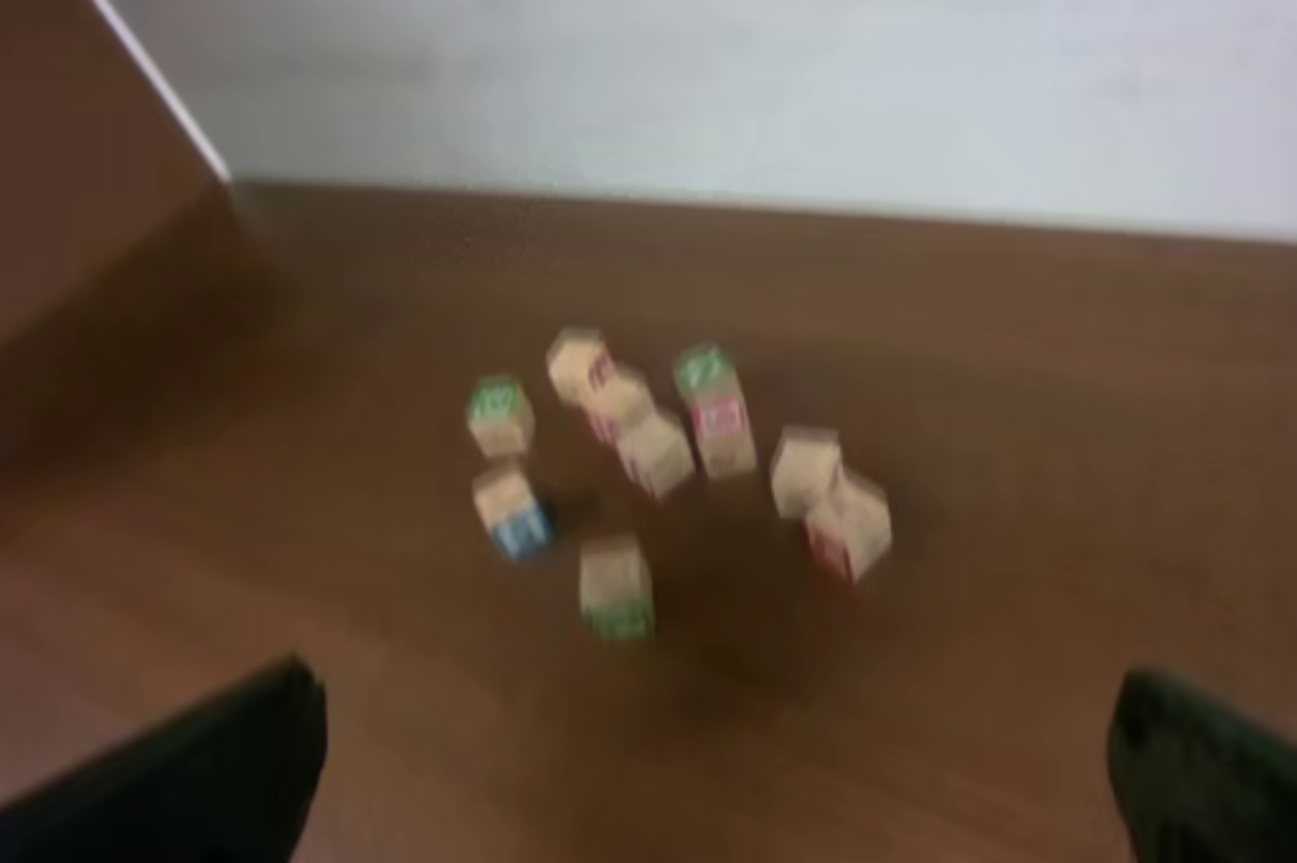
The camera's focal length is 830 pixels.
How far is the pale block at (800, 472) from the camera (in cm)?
42.8
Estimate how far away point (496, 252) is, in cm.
72.0
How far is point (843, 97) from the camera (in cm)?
58.4
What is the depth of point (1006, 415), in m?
0.467
